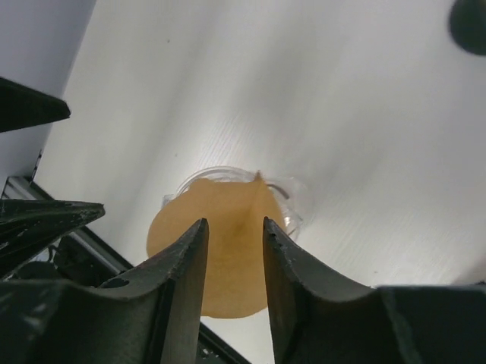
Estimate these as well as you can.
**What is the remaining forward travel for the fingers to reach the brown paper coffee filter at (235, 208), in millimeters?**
31 mm

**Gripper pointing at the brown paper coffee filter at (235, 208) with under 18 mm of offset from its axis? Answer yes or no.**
no

